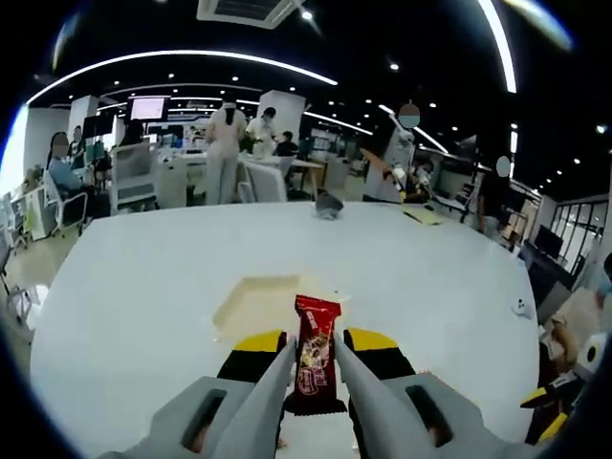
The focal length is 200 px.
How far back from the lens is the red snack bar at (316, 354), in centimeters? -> 10.2 cm
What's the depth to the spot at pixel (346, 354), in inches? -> 3.0 in
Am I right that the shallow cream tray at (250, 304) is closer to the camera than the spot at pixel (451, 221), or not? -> yes
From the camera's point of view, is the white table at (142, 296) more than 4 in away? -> yes
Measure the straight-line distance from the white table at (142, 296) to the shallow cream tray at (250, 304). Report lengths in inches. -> 8.7 in
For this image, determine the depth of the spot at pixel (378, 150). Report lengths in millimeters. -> 1270 mm
